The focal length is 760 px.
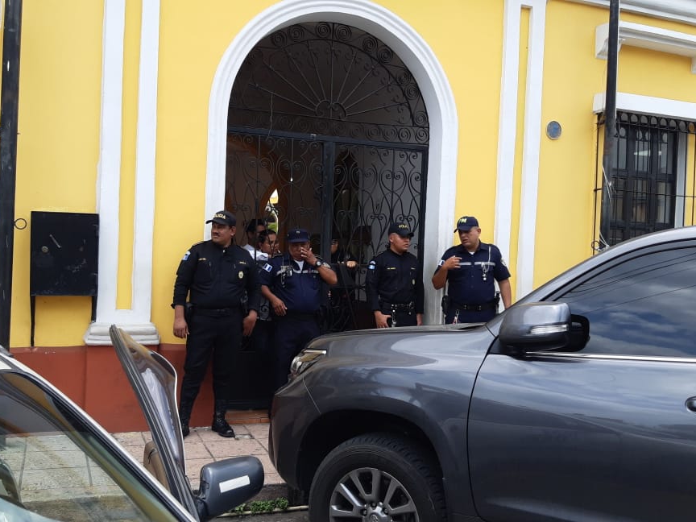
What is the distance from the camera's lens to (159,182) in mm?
6092

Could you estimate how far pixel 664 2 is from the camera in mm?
7914

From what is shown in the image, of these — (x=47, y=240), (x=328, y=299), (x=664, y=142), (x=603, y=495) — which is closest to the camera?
(x=603, y=495)

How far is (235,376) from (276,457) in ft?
9.71

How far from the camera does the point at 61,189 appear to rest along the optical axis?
19.1 feet

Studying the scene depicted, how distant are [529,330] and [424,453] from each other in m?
0.80

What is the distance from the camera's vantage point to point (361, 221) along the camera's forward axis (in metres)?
7.28

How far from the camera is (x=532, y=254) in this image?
7.38 metres

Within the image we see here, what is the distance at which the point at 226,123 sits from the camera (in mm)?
6477

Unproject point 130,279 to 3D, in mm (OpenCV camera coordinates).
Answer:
(-1731, 151, 6043)

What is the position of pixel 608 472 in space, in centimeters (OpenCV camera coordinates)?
(92, 75, 270)

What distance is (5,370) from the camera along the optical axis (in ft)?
6.79

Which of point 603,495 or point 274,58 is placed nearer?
point 603,495

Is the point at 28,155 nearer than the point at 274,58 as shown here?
Yes

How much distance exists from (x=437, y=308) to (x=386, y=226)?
0.93 metres

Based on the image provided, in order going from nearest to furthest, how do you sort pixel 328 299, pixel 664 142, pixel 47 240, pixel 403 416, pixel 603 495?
pixel 603 495, pixel 403 416, pixel 47 240, pixel 328 299, pixel 664 142

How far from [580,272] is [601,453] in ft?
2.45

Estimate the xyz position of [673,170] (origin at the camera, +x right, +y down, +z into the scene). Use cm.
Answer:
(355, -99, 832)

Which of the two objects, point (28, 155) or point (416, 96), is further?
point (416, 96)

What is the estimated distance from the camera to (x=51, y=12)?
5.78 meters

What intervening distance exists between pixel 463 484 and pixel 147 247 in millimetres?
3758

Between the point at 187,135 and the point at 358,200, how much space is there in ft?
6.01

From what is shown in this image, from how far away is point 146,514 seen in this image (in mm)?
1875
